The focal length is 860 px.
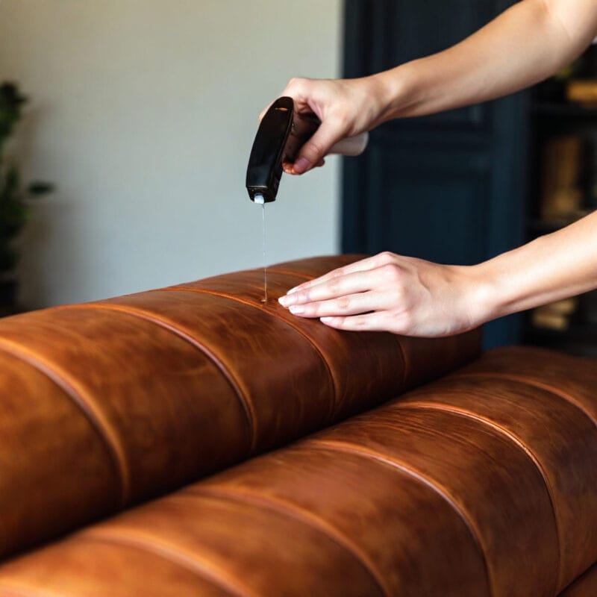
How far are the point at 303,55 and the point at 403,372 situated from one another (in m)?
2.88

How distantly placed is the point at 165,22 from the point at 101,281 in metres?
1.16

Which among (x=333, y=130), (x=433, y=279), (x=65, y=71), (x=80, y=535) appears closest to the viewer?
(x=80, y=535)

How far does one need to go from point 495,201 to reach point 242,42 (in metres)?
1.31

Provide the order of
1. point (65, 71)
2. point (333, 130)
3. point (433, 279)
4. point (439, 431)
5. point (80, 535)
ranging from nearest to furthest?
point (80, 535) < point (439, 431) < point (433, 279) < point (333, 130) < point (65, 71)

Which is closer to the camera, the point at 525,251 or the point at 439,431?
the point at 439,431

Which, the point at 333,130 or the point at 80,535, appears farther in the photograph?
the point at 333,130

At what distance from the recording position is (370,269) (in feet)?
3.58

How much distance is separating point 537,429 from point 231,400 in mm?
373

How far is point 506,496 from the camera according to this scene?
0.87 metres

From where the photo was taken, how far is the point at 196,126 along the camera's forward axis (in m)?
3.80

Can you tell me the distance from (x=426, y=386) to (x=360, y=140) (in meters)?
0.52

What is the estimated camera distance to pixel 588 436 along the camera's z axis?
1.07m

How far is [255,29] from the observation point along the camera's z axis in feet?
12.4

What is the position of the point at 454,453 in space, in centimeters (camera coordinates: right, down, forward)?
(16, 16, 88)

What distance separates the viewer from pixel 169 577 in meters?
0.59

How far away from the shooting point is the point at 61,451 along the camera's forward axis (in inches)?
27.2

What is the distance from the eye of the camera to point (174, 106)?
3779 mm

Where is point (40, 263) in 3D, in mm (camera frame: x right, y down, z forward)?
(-1150, -158, 3848)

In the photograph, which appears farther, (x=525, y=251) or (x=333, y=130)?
(x=333, y=130)

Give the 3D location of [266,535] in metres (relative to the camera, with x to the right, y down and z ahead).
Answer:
(-0.02, 0.18, 0.65)

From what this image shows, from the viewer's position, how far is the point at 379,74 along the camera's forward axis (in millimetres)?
1516

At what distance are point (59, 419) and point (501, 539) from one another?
43 centimetres
